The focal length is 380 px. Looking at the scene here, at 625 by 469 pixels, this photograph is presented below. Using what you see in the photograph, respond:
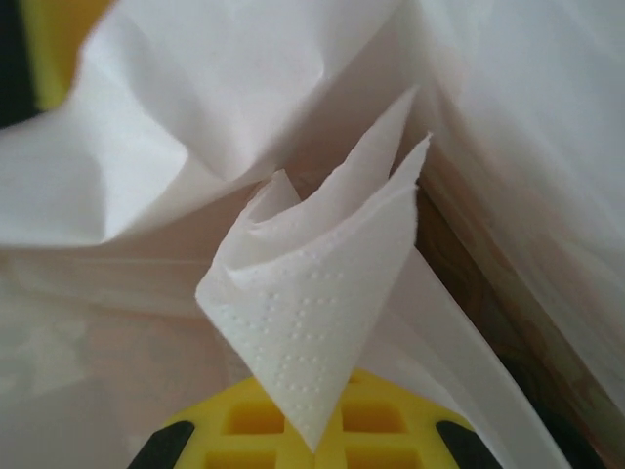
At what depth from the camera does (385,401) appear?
0.230ft

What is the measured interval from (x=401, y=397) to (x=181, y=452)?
0.128 feet

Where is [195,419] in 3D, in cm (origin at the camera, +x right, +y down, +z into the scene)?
(-1.9, 3.1, 6.4)

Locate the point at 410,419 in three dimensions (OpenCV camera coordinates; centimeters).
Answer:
(1.7, 3.1, 6.4)

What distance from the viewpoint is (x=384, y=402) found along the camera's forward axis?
7.0 centimetres

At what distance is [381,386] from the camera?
0.244 ft

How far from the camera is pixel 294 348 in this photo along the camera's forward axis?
0.059 meters

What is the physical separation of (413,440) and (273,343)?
0.026m

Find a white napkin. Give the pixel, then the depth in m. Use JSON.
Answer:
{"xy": [322, 323], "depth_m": 0.059}

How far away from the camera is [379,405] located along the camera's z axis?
7.0cm

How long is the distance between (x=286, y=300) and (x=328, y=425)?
0.072ft

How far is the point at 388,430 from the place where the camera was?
7.1 cm

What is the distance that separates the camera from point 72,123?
82 millimetres

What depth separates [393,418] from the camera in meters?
0.069

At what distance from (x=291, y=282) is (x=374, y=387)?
3.2 centimetres
